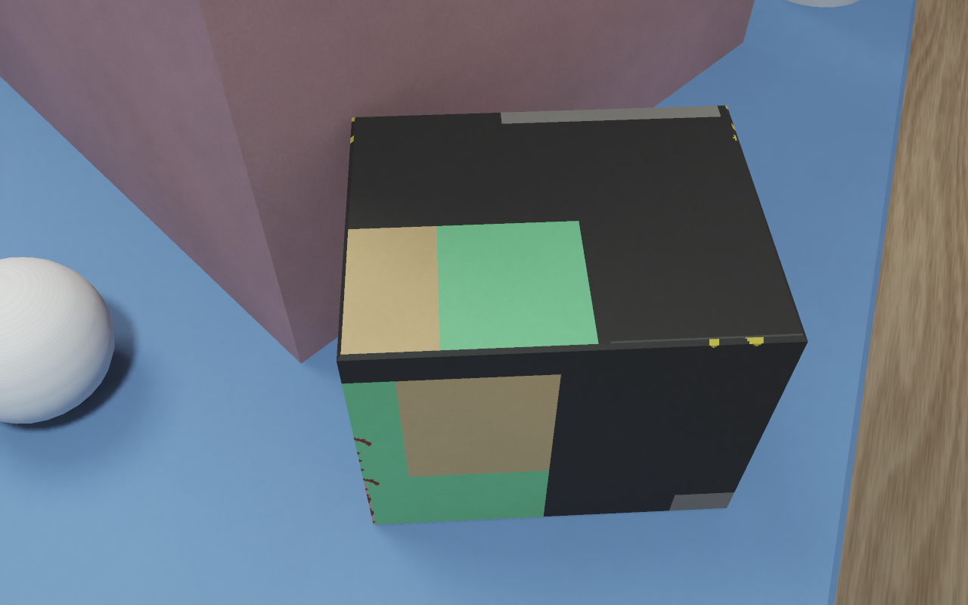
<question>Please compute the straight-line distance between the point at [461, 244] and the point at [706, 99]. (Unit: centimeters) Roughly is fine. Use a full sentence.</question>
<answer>The straight-line distance between the point at [461, 244] and the point at [706, 99] is 17 centimetres.</answer>
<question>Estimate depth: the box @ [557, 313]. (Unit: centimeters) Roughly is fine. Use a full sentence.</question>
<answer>The distance between the camera and the box @ [557, 313] comes out to 16 centimetres.</answer>
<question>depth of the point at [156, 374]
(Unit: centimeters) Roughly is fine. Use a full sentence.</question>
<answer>The camera sees the point at [156, 374] at a depth of 23 centimetres.</answer>
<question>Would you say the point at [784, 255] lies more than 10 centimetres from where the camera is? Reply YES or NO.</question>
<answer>YES</answer>
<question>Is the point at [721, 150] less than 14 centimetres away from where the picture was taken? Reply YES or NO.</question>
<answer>NO</answer>
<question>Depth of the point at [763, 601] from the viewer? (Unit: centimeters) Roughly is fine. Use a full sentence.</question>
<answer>From the look of it, the point at [763, 601] is 19 centimetres from the camera.</answer>
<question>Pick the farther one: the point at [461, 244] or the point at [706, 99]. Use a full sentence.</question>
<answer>From the camera's viewpoint, the farther of the point at [461, 244] and the point at [706, 99] is the point at [706, 99].</answer>
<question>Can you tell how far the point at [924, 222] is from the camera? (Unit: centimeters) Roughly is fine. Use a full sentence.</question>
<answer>Seen from the camera, the point at [924, 222] lies at a depth of 109 centimetres.</answer>
